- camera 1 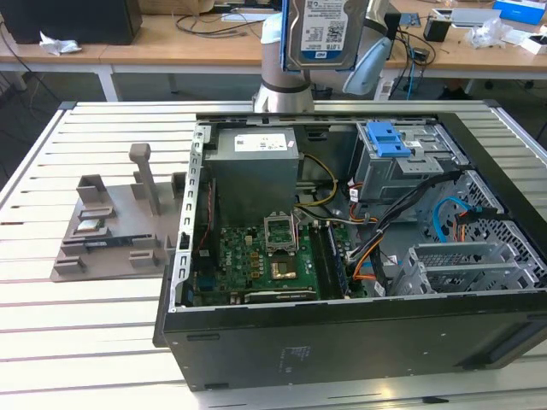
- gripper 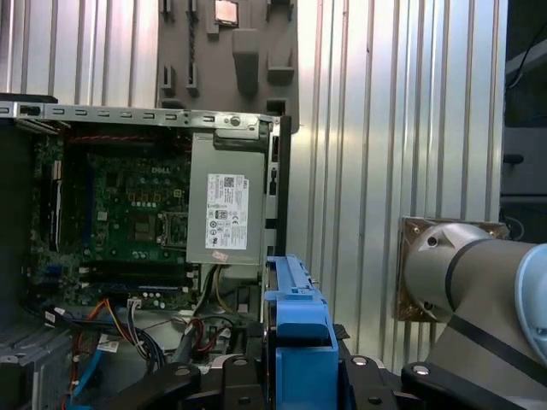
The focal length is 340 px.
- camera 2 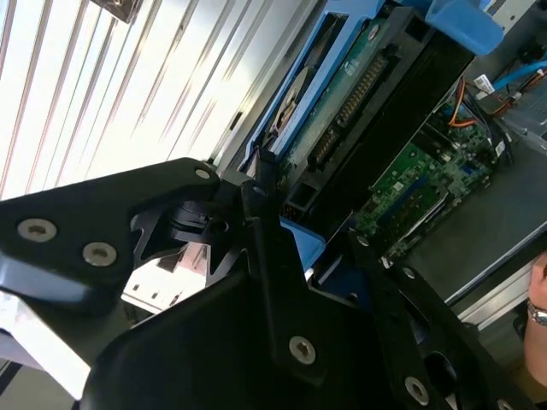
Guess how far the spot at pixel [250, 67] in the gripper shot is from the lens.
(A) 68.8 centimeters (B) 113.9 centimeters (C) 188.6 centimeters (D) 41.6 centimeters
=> (D)
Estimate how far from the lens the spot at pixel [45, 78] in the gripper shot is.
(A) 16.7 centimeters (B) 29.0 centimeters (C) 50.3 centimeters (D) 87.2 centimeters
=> (C)
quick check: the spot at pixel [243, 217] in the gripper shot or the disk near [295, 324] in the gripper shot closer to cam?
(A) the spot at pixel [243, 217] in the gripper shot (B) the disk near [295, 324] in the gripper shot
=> (B)
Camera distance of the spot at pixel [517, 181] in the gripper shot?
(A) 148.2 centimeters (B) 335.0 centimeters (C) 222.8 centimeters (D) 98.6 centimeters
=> (D)
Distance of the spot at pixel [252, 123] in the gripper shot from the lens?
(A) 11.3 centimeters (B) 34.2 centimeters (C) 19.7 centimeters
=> (B)
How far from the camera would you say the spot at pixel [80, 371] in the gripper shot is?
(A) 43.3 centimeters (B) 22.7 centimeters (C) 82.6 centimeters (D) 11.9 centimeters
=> (A)
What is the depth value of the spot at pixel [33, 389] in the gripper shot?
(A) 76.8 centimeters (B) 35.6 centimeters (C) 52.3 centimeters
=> (B)
